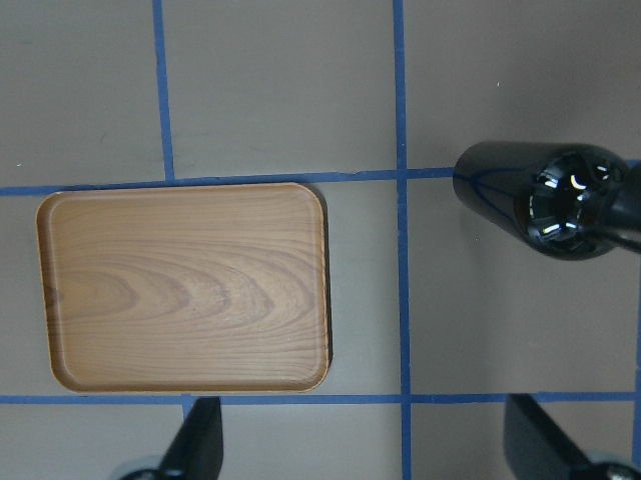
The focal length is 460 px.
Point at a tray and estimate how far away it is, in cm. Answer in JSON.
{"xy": [187, 289], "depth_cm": 50.3}
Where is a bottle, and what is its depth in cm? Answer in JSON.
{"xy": [566, 197], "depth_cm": 26.8}
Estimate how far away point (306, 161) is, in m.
0.481
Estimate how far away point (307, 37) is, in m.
0.467
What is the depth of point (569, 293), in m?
0.478
